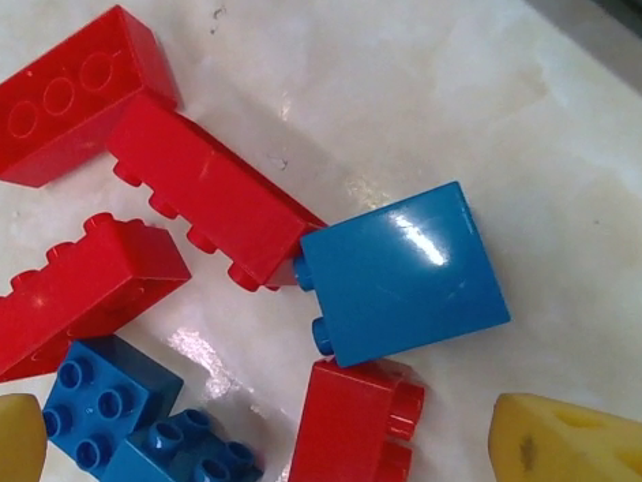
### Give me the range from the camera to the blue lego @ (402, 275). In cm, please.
11.8

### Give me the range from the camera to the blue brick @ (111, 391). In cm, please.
15.1

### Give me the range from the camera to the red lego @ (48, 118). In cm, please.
17.5

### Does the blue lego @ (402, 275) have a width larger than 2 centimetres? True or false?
true

